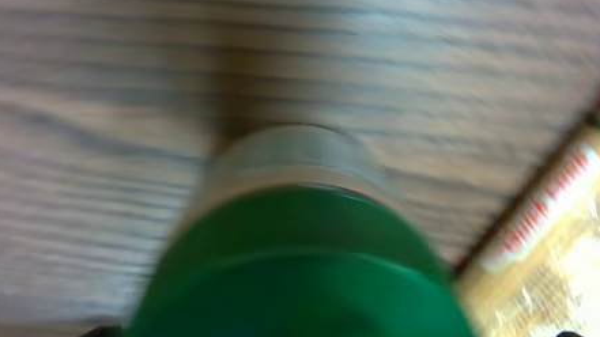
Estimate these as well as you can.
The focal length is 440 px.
I want to know how far the green cap located at <294, 315> is from the camera. Use centimetres.
The camera is 6.7 centimetres from the green cap located at <294, 315>.
Check whether pixel <89, 311> lies at a greater depth than pixel <204, 283>. Yes or no?
Yes
What's the distance to pixel <513, 55> from the camera position, in centimetres?
The camera is 13.6 centimetres from pixel <513, 55>.
I want to know how far pixel <259, 56> is from the camera. Use centimetres.
Pixel <259, 56> sits about 13.6 centimetres away.
